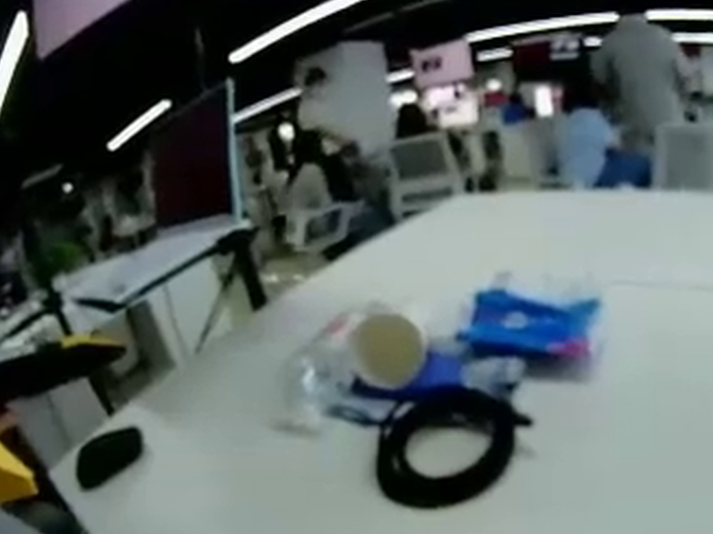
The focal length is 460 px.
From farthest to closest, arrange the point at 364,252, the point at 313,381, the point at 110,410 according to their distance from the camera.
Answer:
the point at 110,410 > the point at 364,252 > the point at 313,381

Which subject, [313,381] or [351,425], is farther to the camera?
[313,381]

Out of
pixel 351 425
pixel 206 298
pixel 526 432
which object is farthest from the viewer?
pixel 206 298

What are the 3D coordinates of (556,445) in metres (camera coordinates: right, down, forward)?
(0.143, 0.128, 0.294)

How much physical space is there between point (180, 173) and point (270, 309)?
1.111ft

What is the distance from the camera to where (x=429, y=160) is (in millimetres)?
2971

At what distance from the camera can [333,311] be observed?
681mm

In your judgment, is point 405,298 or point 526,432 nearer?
point 526,432

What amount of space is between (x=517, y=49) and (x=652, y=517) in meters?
3.677

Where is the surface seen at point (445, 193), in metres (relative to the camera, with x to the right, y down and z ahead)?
(0.568, -0.493, 3.017)

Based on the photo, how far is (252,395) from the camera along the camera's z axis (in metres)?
0.506

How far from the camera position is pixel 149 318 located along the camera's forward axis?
201.4cm

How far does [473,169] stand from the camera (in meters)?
3.255

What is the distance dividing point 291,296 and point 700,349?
0.636m

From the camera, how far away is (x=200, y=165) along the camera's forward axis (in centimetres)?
79.6

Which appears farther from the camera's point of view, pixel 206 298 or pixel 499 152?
pixel 499 152

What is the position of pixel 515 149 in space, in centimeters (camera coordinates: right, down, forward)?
(182.1, -146.6, 524.7)

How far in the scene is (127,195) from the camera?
543.6 cm

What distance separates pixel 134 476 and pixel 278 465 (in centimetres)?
18.3

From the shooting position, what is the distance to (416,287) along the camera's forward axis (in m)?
0.679

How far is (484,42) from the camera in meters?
5.522

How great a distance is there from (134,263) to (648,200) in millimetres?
1081

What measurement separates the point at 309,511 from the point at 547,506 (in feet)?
0.567
